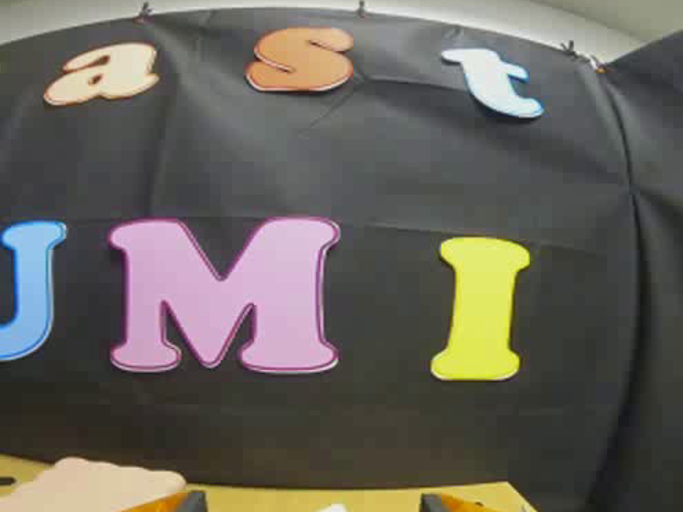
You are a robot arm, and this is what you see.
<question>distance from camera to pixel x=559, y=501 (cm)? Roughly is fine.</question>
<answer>64</answer>
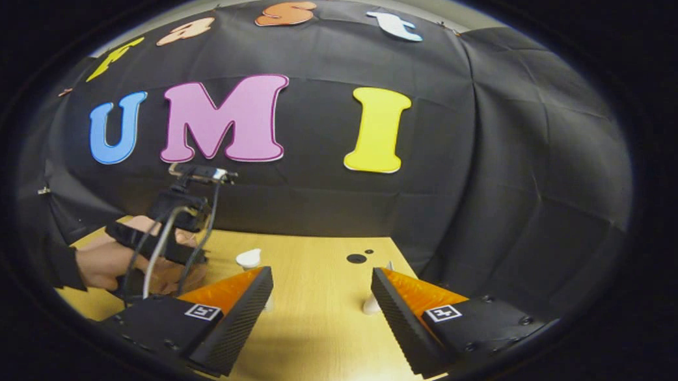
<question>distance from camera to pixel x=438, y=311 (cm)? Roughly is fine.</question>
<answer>6</answer>
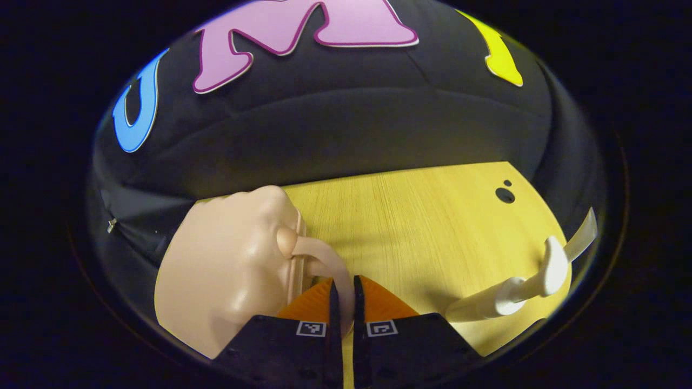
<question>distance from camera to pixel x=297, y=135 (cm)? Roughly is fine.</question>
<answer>29</answer>
